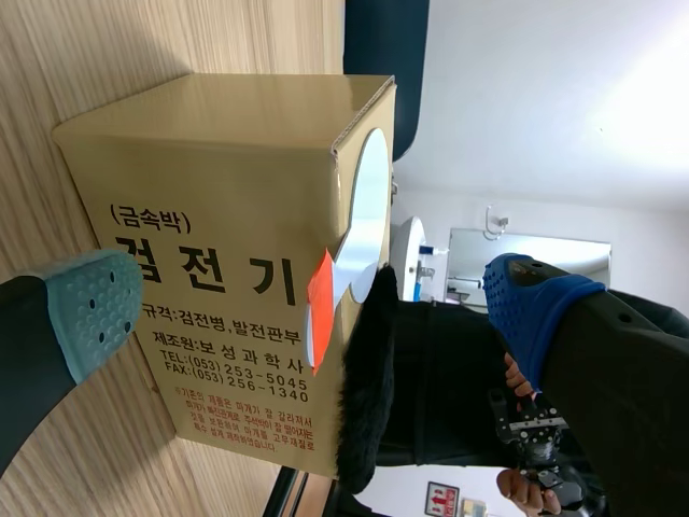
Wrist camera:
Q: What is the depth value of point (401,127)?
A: It's 0.707 metres away.
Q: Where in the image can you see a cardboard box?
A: (216,268)
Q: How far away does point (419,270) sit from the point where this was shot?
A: It's 2.649 metres away.
